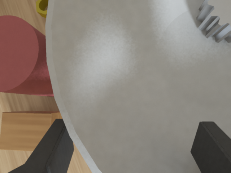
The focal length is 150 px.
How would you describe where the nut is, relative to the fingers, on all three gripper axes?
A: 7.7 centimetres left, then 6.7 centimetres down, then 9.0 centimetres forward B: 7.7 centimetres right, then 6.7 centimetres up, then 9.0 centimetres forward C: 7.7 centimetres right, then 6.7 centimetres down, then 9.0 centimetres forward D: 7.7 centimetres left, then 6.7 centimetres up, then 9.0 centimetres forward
D
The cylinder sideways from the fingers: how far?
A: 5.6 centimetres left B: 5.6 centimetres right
A
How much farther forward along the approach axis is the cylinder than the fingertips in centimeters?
0.9 centimetres
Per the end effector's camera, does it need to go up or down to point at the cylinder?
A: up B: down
A
